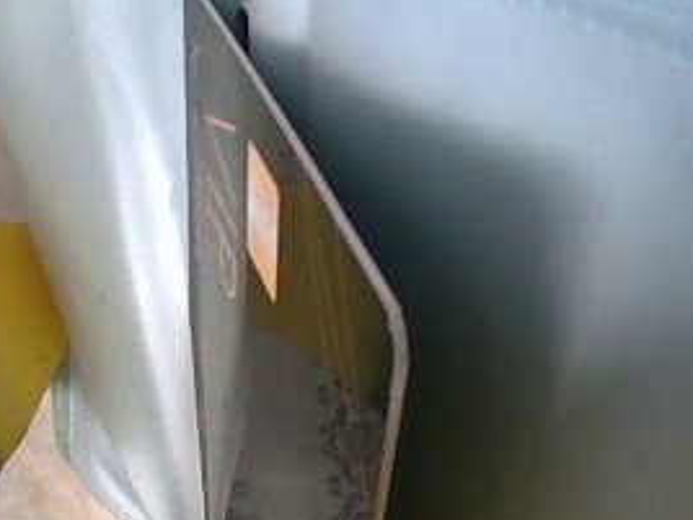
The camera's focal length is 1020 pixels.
camera depth of the surface at (355,306) (millimetres): 75
shallower of the surface at (104,182) and the credit card @ (288,353): credit card @ (288,353)
viewer distance to the surface at (596,477) (millimetres): 69
the surface at (523,456) vs the surface at (102,265) nearer: surface at (523,456)
the surface at (502,208) depth estimate (millimetres): 72
